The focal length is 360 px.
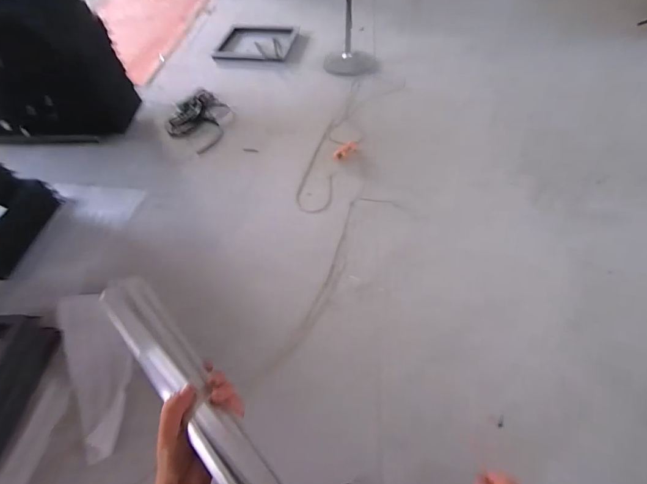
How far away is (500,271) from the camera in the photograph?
2.076 m

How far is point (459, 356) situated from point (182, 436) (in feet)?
4.775

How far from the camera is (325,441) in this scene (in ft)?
4.981

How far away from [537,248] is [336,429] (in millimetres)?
1629

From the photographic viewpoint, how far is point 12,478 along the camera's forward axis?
4.276 ft

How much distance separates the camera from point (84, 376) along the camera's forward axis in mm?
1558

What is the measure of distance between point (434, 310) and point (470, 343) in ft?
0.693

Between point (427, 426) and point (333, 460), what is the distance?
42.5cm

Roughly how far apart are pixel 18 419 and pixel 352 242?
1.748 metres

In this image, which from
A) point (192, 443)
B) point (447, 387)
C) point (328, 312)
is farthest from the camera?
point (328, 312)

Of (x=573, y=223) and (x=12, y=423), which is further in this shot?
(x=573, y=223)

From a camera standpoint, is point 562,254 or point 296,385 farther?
point 562,254

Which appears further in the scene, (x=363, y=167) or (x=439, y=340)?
(x=363, y=167)

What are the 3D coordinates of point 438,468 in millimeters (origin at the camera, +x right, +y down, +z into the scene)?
(479, 939, 1451)

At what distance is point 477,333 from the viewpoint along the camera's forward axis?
1582 millimetres

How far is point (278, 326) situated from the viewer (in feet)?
5.429

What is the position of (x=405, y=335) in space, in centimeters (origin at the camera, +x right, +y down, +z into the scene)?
(38.8, 44.6, 168.3)

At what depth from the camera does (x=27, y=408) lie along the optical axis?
4.996 ft

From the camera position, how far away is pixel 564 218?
7.314 ft

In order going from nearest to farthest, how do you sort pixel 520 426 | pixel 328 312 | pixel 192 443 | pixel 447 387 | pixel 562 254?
pixel 192 443
pixel 520 426
pixel 447 387
pixel 328 312
pixel 562 254

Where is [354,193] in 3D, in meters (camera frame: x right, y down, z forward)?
(0.202, -0.319, 2.382)

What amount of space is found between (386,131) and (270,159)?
0.919 m

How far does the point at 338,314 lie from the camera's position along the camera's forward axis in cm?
174.9
